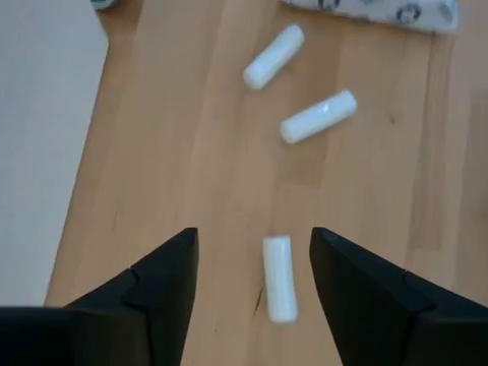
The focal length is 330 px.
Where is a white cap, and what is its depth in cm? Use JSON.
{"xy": [278, 262], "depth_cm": 31.8}
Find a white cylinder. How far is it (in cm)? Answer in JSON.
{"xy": [270, 60], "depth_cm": 34.3}
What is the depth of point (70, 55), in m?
0.303
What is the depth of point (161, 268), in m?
0.074
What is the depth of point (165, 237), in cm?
34.9
